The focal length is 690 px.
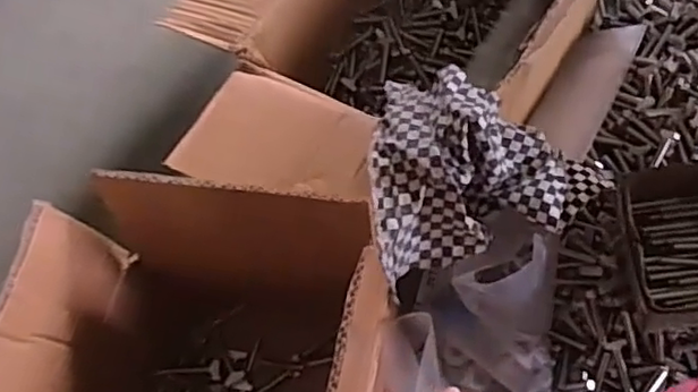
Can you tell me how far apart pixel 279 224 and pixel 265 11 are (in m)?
0.229

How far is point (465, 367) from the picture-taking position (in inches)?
26.89

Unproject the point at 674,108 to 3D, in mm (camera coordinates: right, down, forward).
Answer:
(348, -93, 684)

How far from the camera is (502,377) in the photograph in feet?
2.132

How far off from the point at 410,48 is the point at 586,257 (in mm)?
315

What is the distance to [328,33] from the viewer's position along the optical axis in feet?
2.657

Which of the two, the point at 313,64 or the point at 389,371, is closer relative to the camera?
the point at 389,371

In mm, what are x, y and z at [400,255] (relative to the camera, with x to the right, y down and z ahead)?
(48, 50, 597)

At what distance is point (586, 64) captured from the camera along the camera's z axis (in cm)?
76.1

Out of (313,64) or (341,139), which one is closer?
(341,139)

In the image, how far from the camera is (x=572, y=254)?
665 mm

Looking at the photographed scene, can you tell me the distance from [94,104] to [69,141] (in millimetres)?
62

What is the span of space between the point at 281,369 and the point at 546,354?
0.890 ft

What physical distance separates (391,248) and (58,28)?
0.715 meters

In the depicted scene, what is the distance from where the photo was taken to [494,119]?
61.5 cm

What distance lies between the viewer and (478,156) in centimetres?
58.0

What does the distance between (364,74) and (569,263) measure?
1.058 feet

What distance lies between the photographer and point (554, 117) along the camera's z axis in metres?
0.736

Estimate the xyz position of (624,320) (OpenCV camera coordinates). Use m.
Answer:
(0.267, 0.121, 0.636)

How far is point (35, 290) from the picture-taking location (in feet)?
1.785
